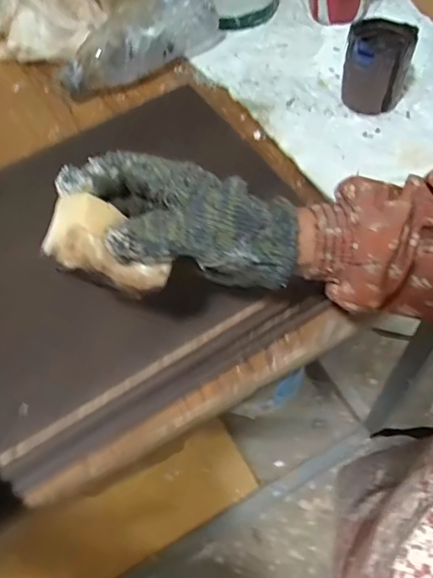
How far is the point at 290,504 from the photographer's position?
3.928 ft

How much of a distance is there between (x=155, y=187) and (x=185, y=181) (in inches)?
0.77

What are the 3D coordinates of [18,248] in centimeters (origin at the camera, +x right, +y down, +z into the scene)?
(-20.2, -4.1, 55.5)

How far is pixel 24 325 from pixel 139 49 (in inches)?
12.54

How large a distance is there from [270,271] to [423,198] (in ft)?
0.368

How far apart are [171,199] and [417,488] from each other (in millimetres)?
206

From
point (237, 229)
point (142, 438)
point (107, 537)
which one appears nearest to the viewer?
point (237, 229)

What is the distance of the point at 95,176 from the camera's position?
332 mm

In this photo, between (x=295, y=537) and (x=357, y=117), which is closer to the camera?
(x=357, y=117)

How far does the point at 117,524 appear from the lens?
115.3 cm

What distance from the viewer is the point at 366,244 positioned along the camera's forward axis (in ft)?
1.105

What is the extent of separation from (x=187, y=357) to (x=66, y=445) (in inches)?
4.29

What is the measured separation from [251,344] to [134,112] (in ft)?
0.910

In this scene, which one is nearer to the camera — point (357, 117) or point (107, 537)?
point (357, 117)

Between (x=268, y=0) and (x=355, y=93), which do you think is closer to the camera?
(x=355, y=93)

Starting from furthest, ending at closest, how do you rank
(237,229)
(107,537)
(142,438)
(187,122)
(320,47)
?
(107,537), (320,47), (187,122), (142,438), (237,229)

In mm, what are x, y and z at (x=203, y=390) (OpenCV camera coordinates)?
(-10, 80, 424)

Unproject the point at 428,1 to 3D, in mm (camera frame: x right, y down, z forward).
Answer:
(276, -376, 685)

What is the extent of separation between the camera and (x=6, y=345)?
0.568 m

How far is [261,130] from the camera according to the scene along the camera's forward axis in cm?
56.7

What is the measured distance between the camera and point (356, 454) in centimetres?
121.0

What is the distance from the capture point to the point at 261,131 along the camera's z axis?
0.568m

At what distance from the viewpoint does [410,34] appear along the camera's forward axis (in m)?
0.530
